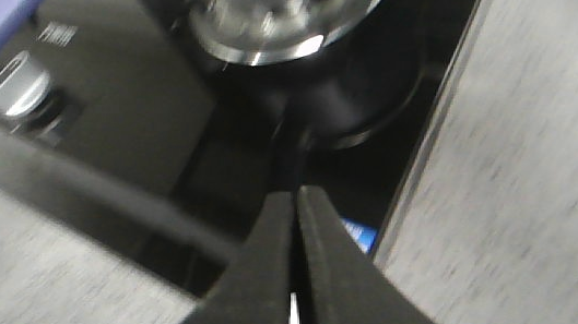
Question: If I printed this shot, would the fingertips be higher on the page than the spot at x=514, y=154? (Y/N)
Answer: N

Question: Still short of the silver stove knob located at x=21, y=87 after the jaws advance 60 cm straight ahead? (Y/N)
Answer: N

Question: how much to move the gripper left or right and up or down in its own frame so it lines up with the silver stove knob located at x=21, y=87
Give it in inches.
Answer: left: 8.6 in; down: 3.3 in

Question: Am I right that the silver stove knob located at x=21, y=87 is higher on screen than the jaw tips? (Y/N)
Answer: Y

